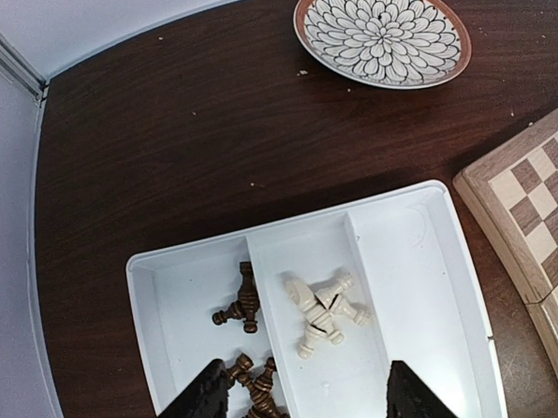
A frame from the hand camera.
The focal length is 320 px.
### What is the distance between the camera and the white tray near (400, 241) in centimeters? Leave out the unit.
26.4

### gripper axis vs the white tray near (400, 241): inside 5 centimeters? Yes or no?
no

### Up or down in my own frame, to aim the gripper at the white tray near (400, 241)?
down

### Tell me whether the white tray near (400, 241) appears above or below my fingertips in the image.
above

